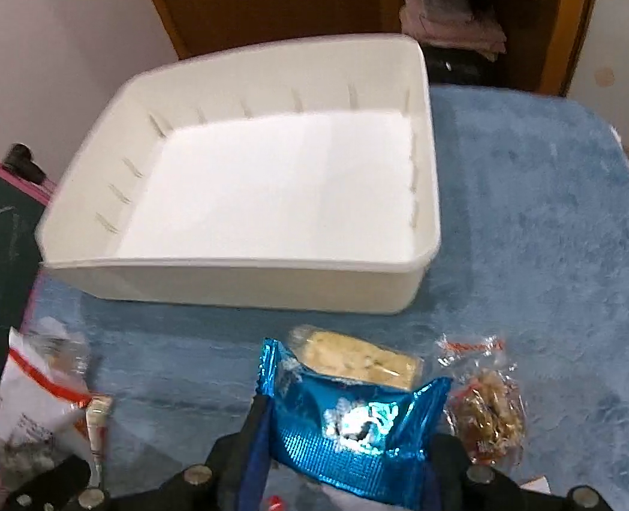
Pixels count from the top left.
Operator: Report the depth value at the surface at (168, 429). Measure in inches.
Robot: Somewhere near 9.4 in.
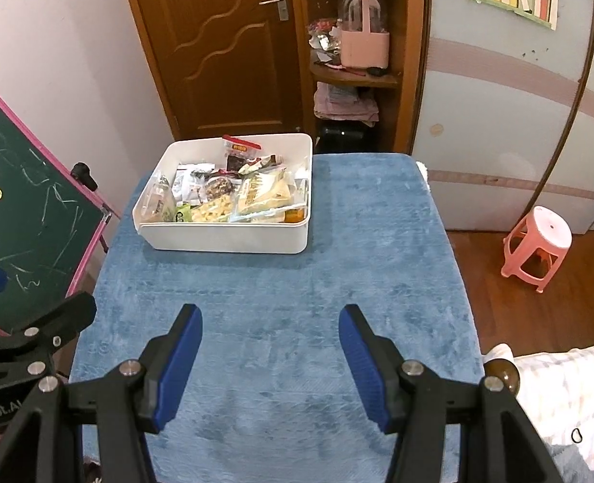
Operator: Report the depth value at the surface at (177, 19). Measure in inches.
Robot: Somewhere near 44.1 in.
